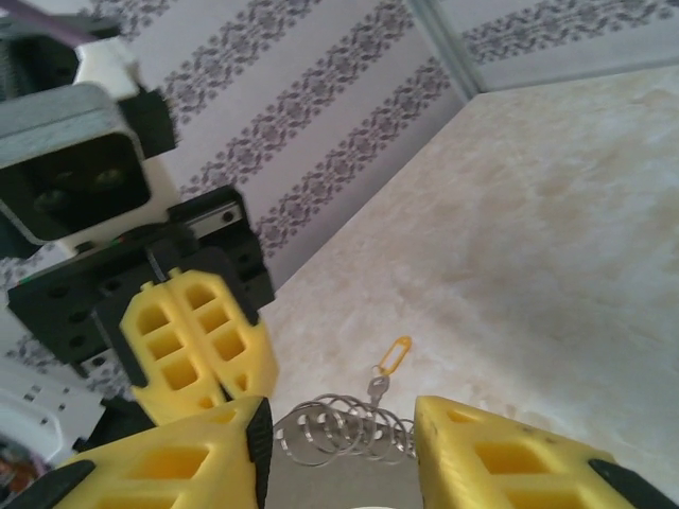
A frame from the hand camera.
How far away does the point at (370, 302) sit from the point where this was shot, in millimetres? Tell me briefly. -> Measured from the camera, the point at (370, 302) is 534 millimetres away.
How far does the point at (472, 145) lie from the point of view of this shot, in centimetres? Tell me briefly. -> From the lens, the point at (472, 145) is about 65.5 centimetres away.
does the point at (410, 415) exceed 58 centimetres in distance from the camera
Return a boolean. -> false
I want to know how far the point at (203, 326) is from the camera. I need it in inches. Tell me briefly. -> The z-distance from the camera to the point at (203, 326) is 6.1 inches.
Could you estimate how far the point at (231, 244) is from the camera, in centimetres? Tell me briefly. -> In camera coordinates, the point at (231, 244) has a depth of 20.5 centimetres.
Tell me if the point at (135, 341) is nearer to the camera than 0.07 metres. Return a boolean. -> false
